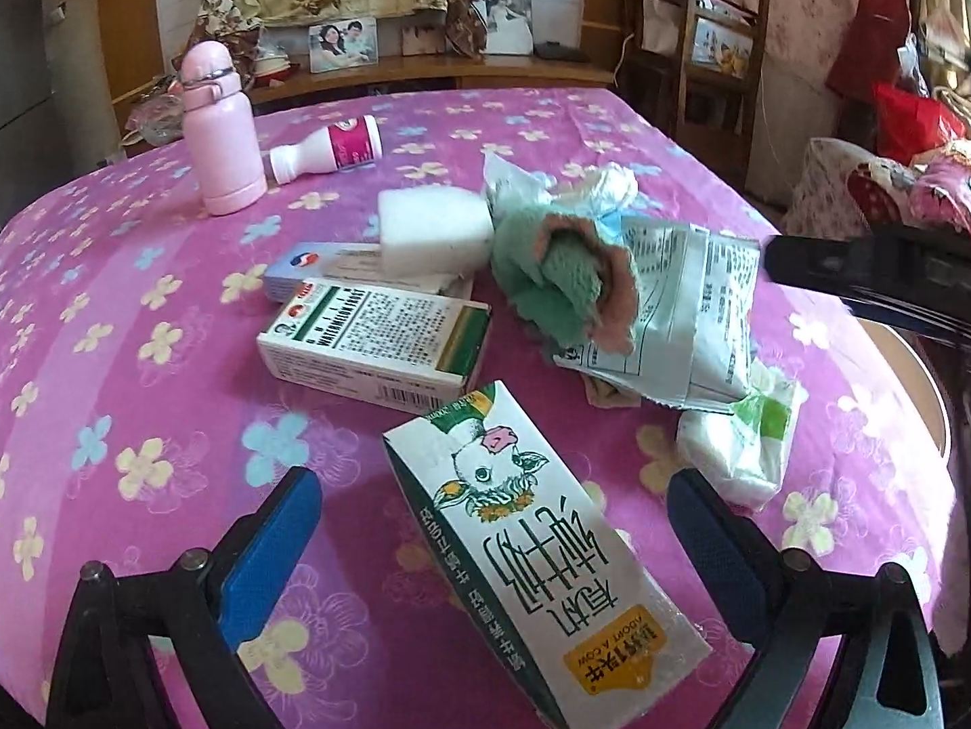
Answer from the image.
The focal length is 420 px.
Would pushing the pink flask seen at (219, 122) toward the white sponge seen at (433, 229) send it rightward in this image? yes
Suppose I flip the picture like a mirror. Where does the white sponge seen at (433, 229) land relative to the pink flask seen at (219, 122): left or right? left
